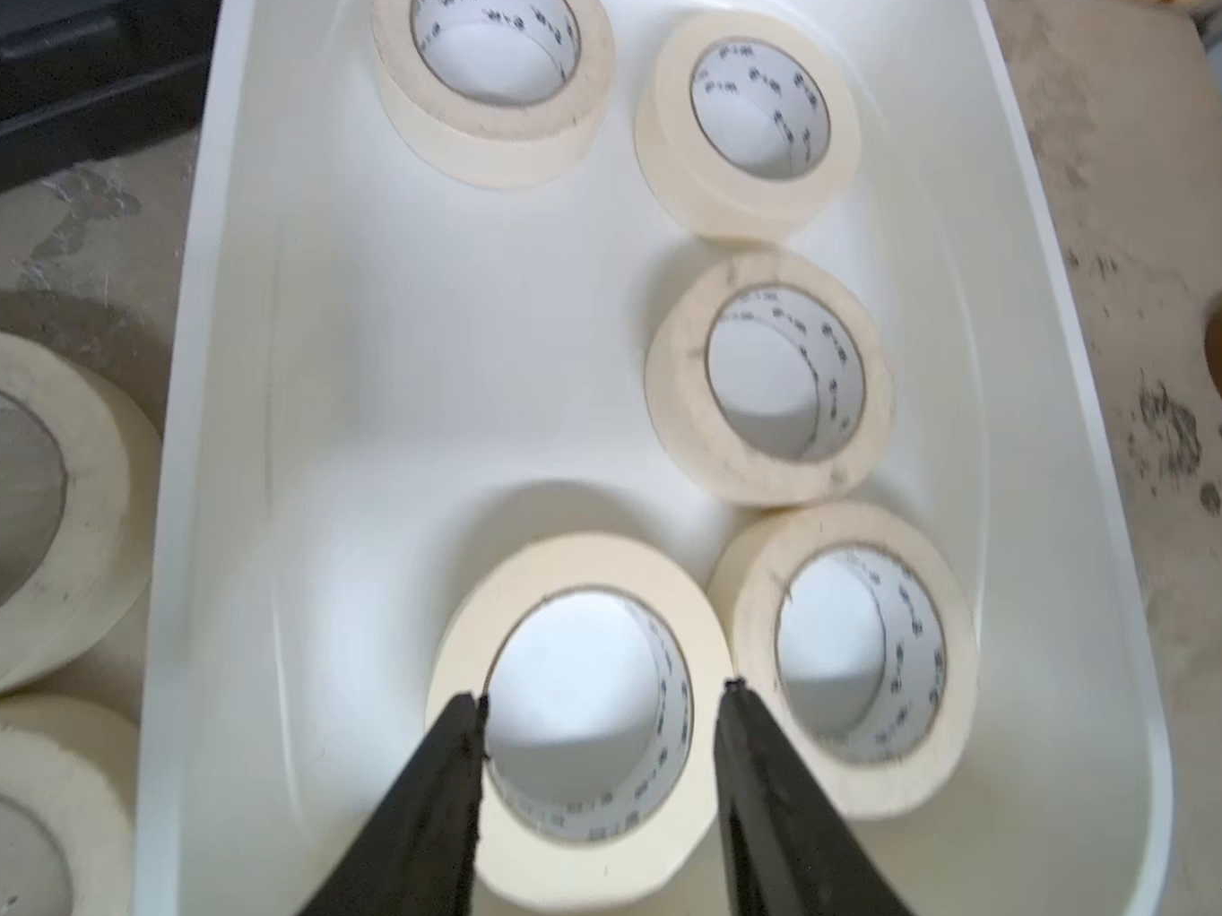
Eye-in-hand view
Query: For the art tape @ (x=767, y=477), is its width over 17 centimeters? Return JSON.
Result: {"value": false}
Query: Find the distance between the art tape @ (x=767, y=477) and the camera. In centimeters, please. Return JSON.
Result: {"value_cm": 26.1}
